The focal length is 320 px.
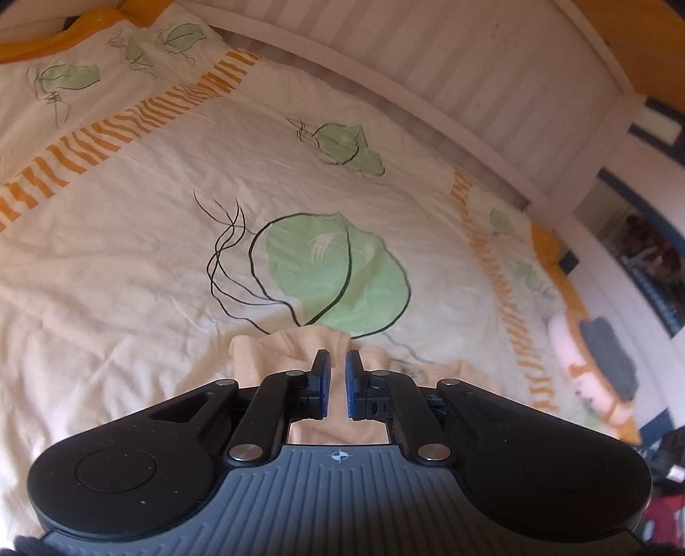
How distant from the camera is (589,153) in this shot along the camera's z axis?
1.022 metres

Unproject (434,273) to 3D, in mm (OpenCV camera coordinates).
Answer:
(177, -22, 572)

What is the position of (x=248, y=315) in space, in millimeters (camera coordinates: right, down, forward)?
(-91, 30, 312)

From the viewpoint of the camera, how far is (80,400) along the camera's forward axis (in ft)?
0.544

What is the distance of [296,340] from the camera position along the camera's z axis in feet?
1.034

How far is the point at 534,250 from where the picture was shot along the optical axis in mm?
1081

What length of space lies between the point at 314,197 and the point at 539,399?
55.1cm

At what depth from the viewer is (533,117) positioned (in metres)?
1.006

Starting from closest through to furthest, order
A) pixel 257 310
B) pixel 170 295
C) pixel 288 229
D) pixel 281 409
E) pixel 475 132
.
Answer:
pixel 281 409, pixel 170 295, pixel 257 310, pixel 288 229, pixel 475 132

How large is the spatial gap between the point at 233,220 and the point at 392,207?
1.306 feet

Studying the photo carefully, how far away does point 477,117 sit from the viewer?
103.3 centimetres

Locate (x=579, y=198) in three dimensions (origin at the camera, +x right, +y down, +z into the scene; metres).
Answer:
(1.053, -0.384, 1.063)

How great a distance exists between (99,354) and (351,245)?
0.394 m

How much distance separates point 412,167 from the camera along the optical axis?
0.968 m

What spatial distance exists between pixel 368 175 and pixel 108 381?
735 mm

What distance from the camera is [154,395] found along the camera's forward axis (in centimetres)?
20.6

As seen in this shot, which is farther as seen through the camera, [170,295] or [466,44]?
[466,44]

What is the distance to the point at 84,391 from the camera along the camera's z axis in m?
0.172

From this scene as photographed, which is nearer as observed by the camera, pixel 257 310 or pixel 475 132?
pixel 257 310

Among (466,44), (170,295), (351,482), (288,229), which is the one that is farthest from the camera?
(466,44)

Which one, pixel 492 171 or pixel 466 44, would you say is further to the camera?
pixel 492 171

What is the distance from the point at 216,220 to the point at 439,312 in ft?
1.169

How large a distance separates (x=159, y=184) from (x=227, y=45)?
2.288 feet
